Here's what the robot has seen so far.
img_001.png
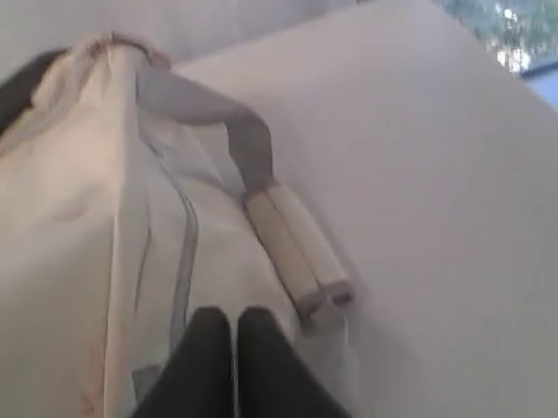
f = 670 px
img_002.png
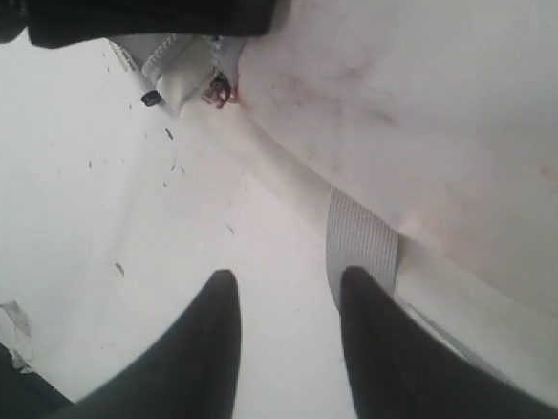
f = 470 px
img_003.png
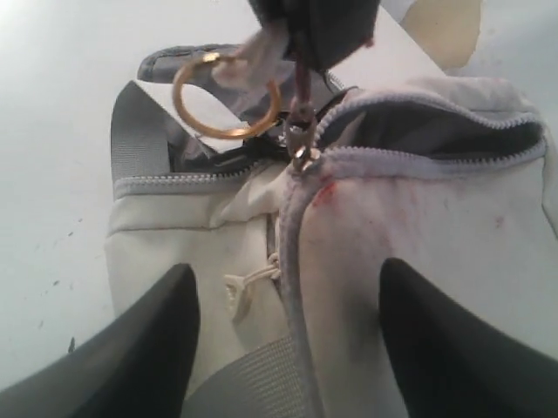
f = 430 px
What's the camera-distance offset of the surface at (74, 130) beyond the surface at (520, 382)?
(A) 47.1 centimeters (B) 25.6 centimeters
B
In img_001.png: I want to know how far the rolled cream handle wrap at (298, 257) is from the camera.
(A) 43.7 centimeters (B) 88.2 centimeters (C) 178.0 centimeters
A
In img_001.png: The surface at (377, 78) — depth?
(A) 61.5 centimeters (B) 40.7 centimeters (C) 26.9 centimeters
A
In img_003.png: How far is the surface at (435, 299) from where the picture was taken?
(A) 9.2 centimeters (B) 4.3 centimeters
A
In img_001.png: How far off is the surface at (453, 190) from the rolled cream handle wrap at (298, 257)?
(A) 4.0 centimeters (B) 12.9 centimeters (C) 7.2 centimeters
B
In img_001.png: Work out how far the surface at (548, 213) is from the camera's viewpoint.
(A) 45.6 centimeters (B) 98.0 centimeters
A
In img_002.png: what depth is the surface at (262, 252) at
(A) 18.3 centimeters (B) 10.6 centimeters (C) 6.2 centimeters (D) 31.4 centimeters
D
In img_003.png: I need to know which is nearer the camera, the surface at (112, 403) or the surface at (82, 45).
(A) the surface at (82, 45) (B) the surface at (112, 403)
B
